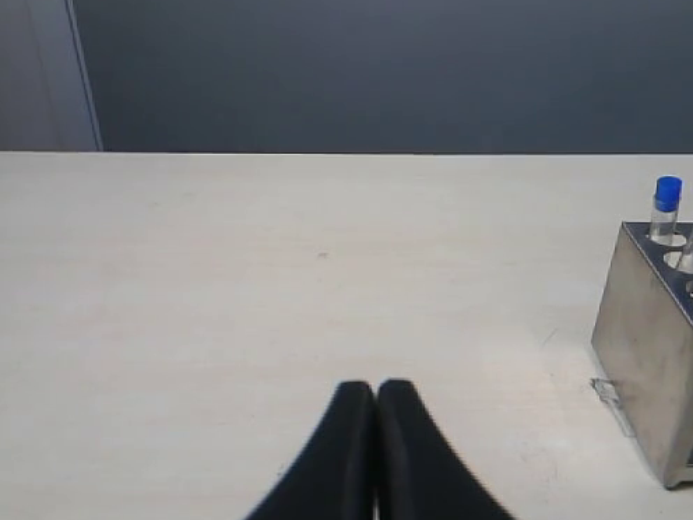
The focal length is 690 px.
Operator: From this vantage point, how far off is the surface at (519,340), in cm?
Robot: Roughly 44.9 cm.
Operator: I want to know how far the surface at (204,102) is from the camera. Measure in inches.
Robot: Roughly 38.8 in.
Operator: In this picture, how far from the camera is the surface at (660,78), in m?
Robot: Roughly 0.946 m.
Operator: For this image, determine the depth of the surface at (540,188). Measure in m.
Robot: Roughly 0.641 m.
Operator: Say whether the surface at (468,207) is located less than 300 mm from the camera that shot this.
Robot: Nope.
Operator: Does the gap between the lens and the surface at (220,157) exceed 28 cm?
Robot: Yep.
